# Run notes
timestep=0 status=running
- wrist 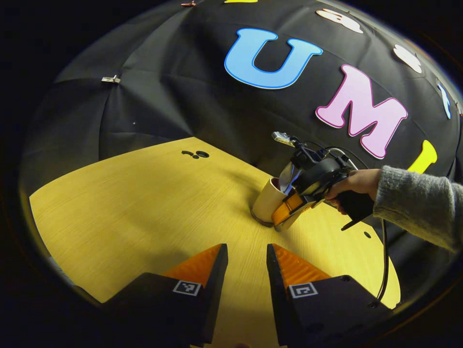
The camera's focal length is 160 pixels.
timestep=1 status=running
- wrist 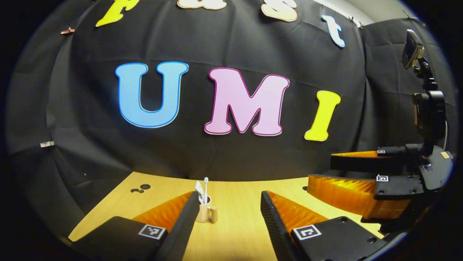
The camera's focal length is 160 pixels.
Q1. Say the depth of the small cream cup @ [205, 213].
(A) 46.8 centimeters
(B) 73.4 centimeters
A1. A

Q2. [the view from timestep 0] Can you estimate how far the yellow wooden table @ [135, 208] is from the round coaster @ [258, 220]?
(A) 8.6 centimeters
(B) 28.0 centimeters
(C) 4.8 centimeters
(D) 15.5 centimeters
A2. B

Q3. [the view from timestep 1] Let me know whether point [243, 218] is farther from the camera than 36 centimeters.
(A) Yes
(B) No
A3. A

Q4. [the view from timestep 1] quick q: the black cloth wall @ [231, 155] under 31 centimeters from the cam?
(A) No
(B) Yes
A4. A

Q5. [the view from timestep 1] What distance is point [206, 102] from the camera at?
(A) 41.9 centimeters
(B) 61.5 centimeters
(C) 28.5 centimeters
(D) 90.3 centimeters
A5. B

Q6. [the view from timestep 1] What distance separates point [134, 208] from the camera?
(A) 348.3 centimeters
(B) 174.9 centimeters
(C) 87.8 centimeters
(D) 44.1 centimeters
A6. D

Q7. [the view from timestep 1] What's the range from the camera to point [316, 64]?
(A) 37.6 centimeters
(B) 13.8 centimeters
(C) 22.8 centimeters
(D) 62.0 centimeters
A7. D

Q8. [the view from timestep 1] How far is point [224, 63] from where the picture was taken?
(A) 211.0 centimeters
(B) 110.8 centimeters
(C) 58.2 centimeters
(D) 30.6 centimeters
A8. C

